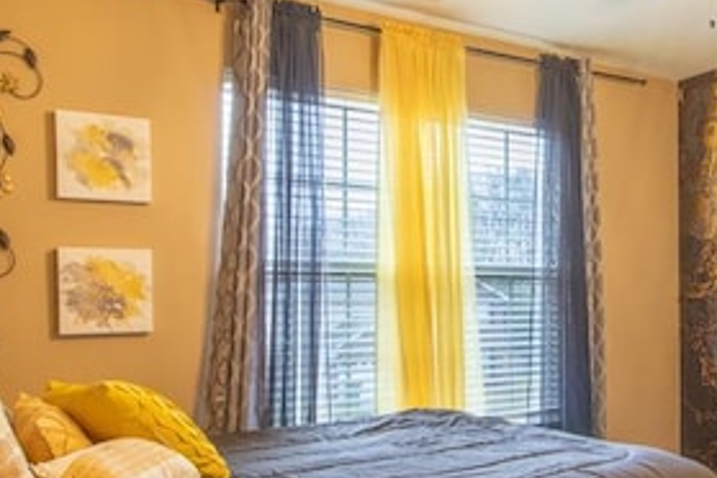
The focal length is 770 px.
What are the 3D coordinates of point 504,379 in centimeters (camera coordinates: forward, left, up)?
(379, -76, -72)

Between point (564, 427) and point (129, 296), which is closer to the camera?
point (129, 296)

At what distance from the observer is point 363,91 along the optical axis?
12.0 ft

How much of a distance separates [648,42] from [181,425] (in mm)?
3068

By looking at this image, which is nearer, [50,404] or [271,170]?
[50,404]

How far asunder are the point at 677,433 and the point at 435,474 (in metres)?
2.94

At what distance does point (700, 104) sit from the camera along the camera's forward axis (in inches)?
172

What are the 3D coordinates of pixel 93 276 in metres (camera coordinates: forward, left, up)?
(3.14, 0.98, -0.16)

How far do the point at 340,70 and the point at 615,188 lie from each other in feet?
5.65

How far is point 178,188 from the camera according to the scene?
3.31 metres

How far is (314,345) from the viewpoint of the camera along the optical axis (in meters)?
3.35

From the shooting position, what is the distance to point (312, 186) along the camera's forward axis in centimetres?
344

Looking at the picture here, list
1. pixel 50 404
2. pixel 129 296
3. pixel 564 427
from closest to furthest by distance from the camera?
1. pixel 50 404
2. pixel 129 296
3. pixel 564 427

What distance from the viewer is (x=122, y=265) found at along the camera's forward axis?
10.4ft

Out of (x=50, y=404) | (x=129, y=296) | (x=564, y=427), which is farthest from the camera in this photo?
(x=564, y=427)

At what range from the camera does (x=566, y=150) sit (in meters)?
3.99

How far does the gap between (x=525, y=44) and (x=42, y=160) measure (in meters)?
2.34

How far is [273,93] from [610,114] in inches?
78.0

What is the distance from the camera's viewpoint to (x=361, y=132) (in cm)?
364

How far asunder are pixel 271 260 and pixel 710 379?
2.62 metres

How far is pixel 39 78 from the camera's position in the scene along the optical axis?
10.4ft

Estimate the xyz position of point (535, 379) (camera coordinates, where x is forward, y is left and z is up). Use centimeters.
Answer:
(384, -93, -73)

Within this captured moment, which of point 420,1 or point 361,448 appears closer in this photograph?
point 361,448
